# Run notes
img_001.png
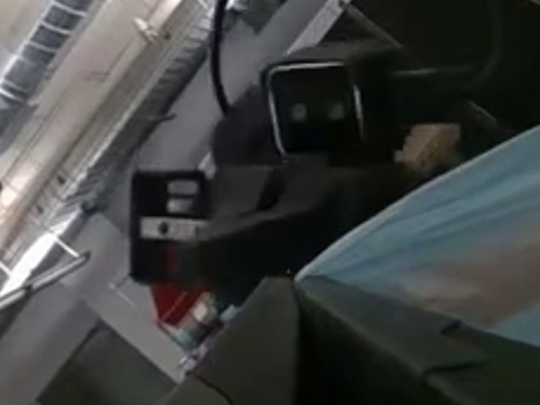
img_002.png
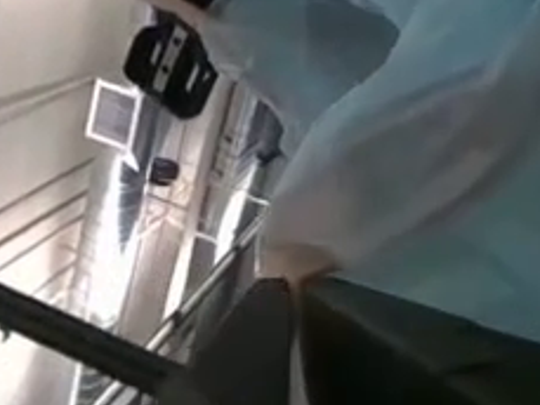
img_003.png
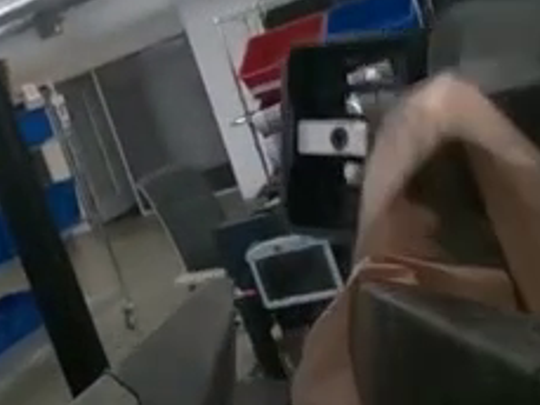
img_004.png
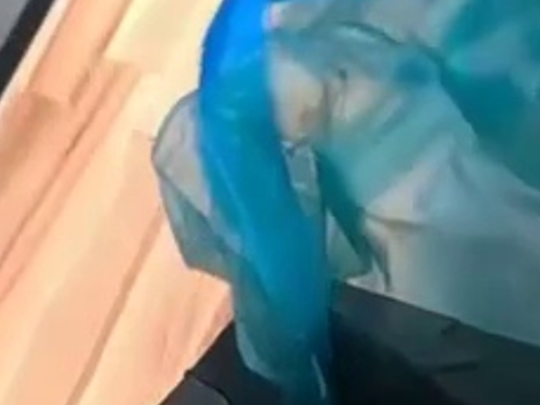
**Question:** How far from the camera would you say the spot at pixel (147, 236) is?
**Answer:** around 43 cm

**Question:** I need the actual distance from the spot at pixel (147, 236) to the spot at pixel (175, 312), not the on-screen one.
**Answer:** around 5 cm

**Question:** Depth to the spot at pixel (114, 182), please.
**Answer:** around 44 cm

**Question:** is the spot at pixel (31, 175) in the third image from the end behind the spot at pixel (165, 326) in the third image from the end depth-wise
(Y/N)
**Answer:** N

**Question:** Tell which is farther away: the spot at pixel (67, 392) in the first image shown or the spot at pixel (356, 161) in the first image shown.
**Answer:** the spot at pixel (67, 392) in the first image shown

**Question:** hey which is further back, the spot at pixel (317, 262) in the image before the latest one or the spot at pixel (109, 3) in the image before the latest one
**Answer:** the spot at pixel (109, 3) in the image before the latest one

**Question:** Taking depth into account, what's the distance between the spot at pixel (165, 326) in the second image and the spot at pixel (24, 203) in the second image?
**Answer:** around 162 cm

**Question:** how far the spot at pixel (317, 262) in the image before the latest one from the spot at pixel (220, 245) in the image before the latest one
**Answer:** around 39 cm

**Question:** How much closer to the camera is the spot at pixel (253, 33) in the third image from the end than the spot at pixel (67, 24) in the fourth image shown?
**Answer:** 15 cm

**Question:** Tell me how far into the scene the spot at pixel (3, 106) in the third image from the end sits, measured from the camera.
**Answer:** around 365 cm

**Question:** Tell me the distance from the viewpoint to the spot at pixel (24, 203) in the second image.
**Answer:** around 414 cm

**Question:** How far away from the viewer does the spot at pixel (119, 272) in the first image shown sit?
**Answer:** around 538 cm

